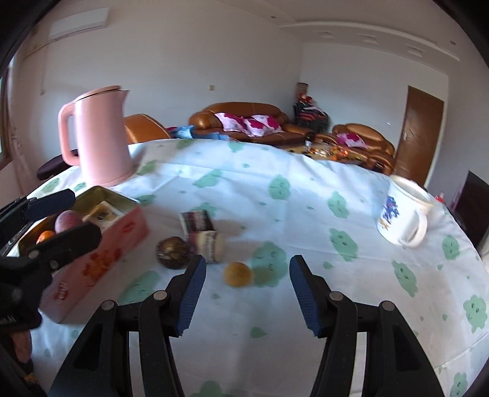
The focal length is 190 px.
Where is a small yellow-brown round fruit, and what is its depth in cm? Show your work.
Position in the image: (238, 274)
Opposite edges: (223, 274), (252, 274)
Size in pixels = 252 - 223 = 29 px
Actual size ≈ 2.9 cm
Distance = focal length · actual size / size in pixels = 190 · 2.9 / 29 = 19.0 cm
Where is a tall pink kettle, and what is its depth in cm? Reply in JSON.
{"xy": [104, 159], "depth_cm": 31.4}
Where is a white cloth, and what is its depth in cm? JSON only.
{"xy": [248, 341], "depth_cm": 13.5}
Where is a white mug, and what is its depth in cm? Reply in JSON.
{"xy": [403, 221], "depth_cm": 22.3}
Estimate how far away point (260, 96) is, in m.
3.15
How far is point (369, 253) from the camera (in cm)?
23.0
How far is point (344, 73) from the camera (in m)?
2.88
